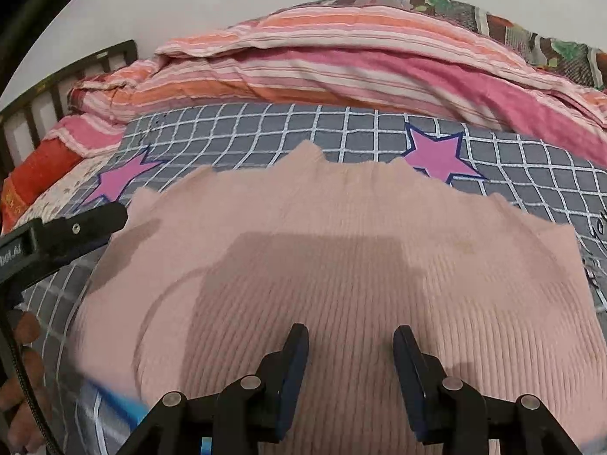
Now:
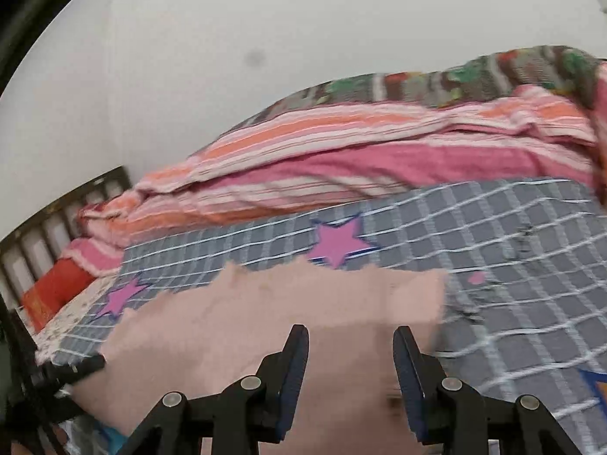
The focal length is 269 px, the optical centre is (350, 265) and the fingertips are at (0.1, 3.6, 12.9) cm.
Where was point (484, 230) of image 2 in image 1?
[574, 199]
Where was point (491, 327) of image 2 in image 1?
[605, 295]
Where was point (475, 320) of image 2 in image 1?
[595, 284]
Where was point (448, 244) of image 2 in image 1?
[546, 200]
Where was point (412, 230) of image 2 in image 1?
[513, 173]
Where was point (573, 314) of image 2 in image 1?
out of view
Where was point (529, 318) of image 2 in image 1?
out of view
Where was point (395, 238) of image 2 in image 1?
[499, 174]
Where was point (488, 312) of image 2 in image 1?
[599, 280]
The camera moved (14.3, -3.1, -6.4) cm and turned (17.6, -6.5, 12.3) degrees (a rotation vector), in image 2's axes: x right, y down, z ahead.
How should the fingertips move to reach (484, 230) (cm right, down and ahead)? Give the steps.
In image 1: (574, 199)
Lens distortion: too large to triangulate
Depth ≈ 31.5 cm
Right of the camera ≈ 17.4 cm
Down from the camera ≈ -4.6 cm
From the fingertips = (right, down, depth) - fingertips = (17.4, -4.6, 31.5) - (0.1, 3.6, 12.9) = (17.3, -8.2, 18.6) cm
Between the fingers? no
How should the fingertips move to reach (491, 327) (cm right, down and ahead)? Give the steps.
In image 1: (605, 295)
Lens distortion: too large to triangulate
Depth ≈ 19.1 cm
Right of the camera ≈ 11.4 cm
Down from the camera ≈ 5.0 cm
From the fingertips = (right, down, depth) - fingertips = (11.4, 5.0, 19.1) - (0.1, 3.6, 12.9) = (11.3, 1.4, 6.2) cm
Between the fingers? no
